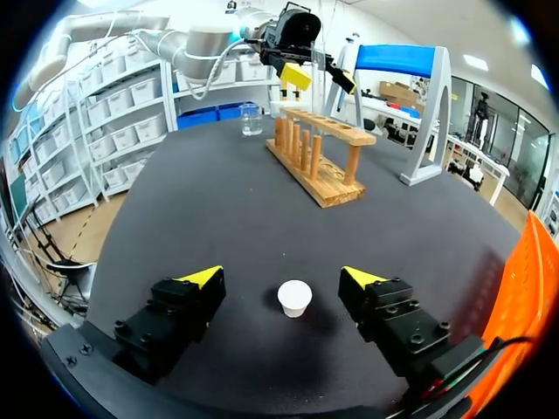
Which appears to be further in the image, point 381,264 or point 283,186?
point 283,186

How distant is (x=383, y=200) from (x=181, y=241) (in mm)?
259

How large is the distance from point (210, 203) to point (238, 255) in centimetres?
9.6

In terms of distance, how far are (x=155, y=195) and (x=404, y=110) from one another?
92.40 inches

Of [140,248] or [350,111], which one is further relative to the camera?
[350,111]

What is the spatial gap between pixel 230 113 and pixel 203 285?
1.822 meters

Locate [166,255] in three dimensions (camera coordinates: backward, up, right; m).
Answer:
(-0.159, -0.054, -0.122)

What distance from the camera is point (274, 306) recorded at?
124mm

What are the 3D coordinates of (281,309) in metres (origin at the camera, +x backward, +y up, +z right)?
(-0.122, -0.079, -0.001)

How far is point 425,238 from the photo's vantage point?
16.7 centimetres

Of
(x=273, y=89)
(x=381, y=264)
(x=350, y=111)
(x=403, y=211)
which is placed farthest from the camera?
(x=350, y=111)

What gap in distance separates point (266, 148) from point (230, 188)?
0.549 ft

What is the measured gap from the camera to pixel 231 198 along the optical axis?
0.778 feet

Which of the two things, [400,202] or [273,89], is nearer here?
[400,202]

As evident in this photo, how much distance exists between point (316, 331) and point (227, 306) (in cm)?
7.0

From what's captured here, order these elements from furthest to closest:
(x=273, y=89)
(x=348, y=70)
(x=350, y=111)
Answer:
(x=350, y=111)
(x=273, y=89)
(x=348, y=70)

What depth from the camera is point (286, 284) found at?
114 mm

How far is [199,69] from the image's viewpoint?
0.293 metres

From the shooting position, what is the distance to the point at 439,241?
16.1 centimetres

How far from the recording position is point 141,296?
0.383 ft

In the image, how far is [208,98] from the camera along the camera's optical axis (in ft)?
6.248

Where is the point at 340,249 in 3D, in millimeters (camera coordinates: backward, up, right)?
(-168, -44, 55)

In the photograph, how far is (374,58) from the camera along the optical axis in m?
0.277
